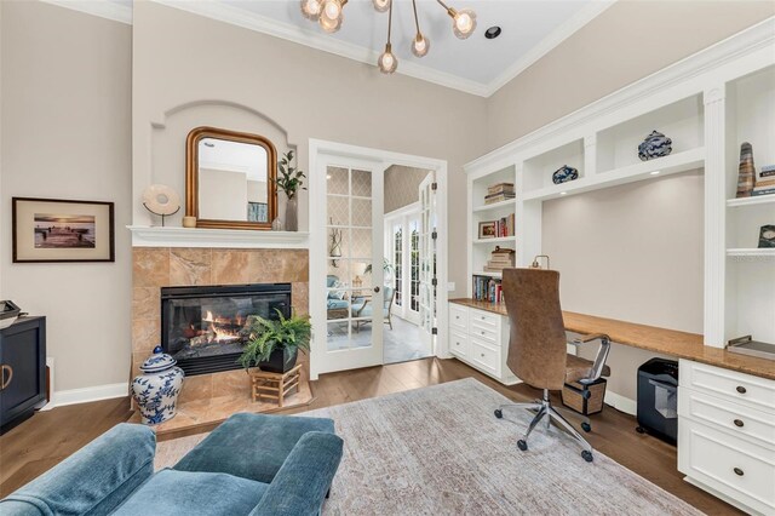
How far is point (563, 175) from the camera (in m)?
2.85
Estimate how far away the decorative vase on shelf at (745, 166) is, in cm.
177.1
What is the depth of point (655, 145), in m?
2.21
